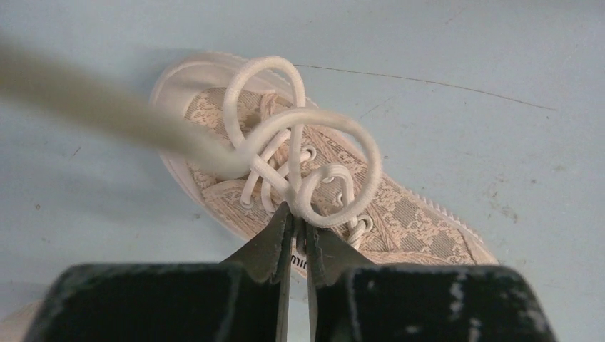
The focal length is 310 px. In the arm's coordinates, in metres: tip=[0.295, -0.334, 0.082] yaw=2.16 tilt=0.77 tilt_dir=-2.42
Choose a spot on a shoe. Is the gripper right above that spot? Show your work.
Shoe: at (202, 85)
Going straight down, the gripper lands at: (312, 184)
Error right in the image ~ -0.056 m
Error up in the image ~ 0.062 m
Image right, in the arm's axes = (cos(yaw), sin(yaw)) = (cos(2.16), sin(2.16)) = (-0.556, 0.831)
Image up, in the arm's axes = (-sin(yaw), cos(yaw)) = (-0.831, -0.556)
Move = error right * image right + error up * image up = -0.056 * (-0.556, 0.831) + 0.062 * (-0.831, -0.556) = (-0.020, -0.081) m
Target = tip + move = (0.295, -0.334) + (-0.020, -0.081) = (0.275, -0.415) m
Length of the move = sqrt((-0.020)**2 + (-0.081)**2) = 0.083 m
Lined up (within 0.02 m)? 0.083 >= 0.02, so no
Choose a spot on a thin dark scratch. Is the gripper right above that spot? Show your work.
Thin dark scratch: at (362, 73)
Going straight down, the gripper lands at: (312, 184)
Error right in the image ~ 0.033 m
Error up in the image ~ 0.077 m
Image right, in the arm's axes = (cos(yaw), sin(yaw)) = (cos(2.16), sin(2.16)) = (-0.556, 0.831)
Image up, in the arm's axes = (-sin(yaw), cos(yaw)) = (-0.831, -0.556)
Move = error right * image right + error up * image up = 0.033 * (-0.556, 0.831) + 0.077 * (-0.831, -0.556) = (-0.082, -0.015) m
Target = tip + move = (0.295, -0.334) + (-0.082, -0.015) = (0.213, -0.349) m
Length of the move = sqrt((-0.082)**2 + (-0.015)**2) = 0.083 m
Lined up (within 0.02 m)? 0.083 >= 0.02, so no
